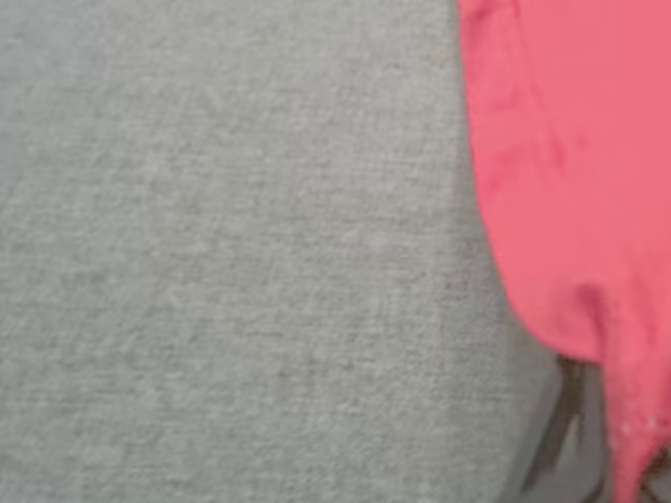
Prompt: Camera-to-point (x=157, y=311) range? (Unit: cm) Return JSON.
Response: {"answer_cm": 16.7}

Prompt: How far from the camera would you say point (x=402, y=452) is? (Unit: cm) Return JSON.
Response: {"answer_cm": 14.1}

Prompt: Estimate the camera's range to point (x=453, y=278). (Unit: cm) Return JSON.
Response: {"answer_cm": 16.5}

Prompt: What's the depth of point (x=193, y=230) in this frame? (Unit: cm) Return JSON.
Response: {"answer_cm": 18.0}

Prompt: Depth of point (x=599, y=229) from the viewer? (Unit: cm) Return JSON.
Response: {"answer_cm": 14.1}

